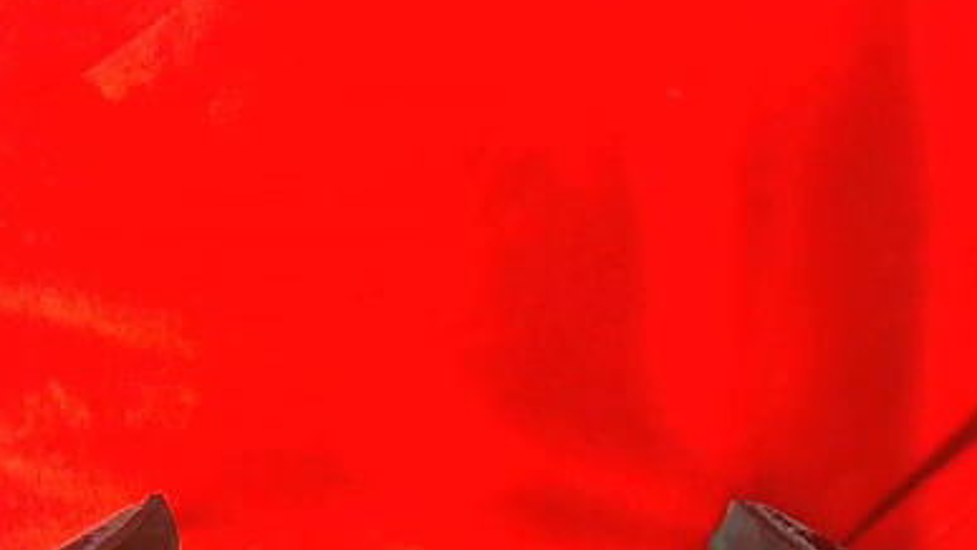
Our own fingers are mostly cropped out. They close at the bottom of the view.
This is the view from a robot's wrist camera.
Prompt: Would the hand remain short of the red fabric at 460,185 following a 50 mm forward move along its axis? True or false?
Response: false

Prompt: Find the left/right offset of the red fabric at 460,185 relative to the tips of the gripper.
Response: 2 mm to the right or so.

